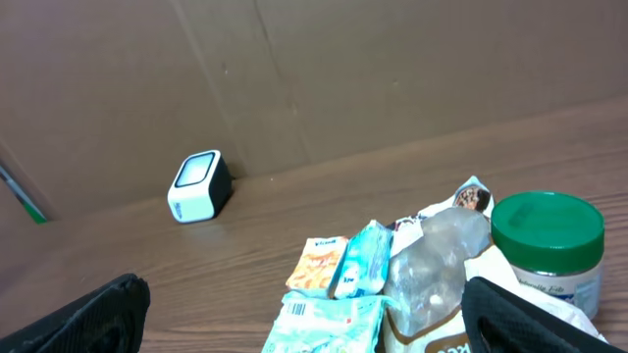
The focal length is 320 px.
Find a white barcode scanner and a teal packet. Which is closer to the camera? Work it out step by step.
White barcode scanner: at (199, 184), depth ≈ 56.0 cm
Teal packet: at (329, 324), depth ≈ 27.4 cm
Depths: 27.4 < 56.0
Closer: teal packet
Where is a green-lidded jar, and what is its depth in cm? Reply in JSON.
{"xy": [547, 235], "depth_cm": 21.0}
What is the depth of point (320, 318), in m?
0.284
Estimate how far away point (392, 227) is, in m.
0.353
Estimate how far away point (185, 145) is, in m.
0.693
